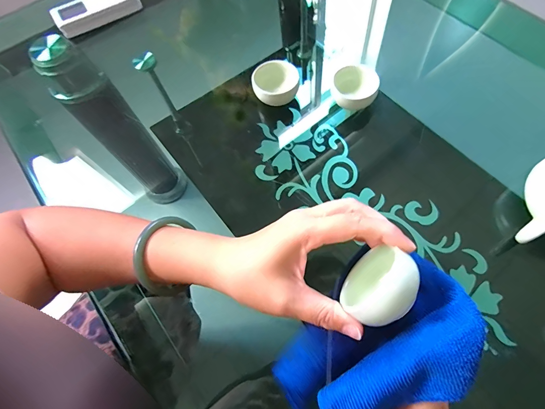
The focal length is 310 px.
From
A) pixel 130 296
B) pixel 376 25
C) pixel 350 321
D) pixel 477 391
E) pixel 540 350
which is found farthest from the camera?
pixel 376 25

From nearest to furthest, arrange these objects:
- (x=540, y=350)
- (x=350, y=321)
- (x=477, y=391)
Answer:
(x=350, y=321), (x=540, y=350), (x=477, y=391)

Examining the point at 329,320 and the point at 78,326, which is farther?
the point at 78,326

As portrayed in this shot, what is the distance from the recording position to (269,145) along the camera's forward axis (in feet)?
1.849

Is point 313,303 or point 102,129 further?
point 102,129

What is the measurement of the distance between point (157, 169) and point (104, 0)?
353mm

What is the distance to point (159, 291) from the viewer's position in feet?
0.867

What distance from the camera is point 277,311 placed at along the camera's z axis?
207 millimetres

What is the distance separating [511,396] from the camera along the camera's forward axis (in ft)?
1.503

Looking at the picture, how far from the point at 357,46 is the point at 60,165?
6.281 feet

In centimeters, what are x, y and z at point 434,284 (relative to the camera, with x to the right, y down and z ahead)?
(11.6, 5.7, 20.8)

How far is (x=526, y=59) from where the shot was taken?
485 mm

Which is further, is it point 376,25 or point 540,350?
point 376,25

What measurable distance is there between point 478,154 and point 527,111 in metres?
0.101

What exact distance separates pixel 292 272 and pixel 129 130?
566 millimetres

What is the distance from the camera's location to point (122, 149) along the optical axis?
676 mm

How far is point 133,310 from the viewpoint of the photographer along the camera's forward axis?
36.7 centimetres

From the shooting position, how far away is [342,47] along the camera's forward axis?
2132 millimetres

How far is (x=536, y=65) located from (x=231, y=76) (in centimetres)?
54.8

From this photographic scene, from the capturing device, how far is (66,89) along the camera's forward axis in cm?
50.5

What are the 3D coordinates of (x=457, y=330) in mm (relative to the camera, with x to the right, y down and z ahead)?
(112, 77, 176)

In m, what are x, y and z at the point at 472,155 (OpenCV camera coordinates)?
(0.389, -0.094, 0.561)

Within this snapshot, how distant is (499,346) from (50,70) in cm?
86.9
